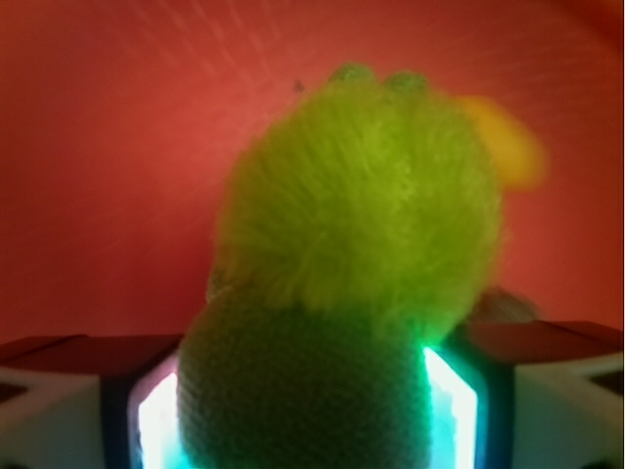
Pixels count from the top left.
What distance separates the spot at (x=31, y=94) from the spot at (x=193, y=17) (centimetres)? Tell me briefly.
Around 5.6 cm.
Camera-to-spot at (x=92, y=226) range (centimetres)? Tell me briefly.
I'd say 10.0 cm.
What's the length of the vector from the spot at (x=534, y=140) to the spot at (x=227, y=24) (centimetres)? Tell me briefly.
11.6 cm or so.
What depth does the camera see the spot at (x=31, y=94) at (centimetres)? Tell me briefly.
The depth is 9.2 cm.
If I'm looking through this camera, how far away is the spot at (x=227, y=24) (centimetres)? Tell me briefly.
The depth is 9.7 cm.
Please report the distance between the lens and the spot at (x=110, y=121). Measure in centimetres. Tell me briefly.
9.6 cm or so.
Estimate the distance that separates the spot at (x=110, y=121) and the spot at (x=92, y=226). Measure in centimetres. Tell me briefly.
It comes to 3.3 cm.
Estimate the distance from the camera to the spot at (x=193, y=17). Measure in centimetres. Tell me briefly.
About 9.5 cm from the camera.
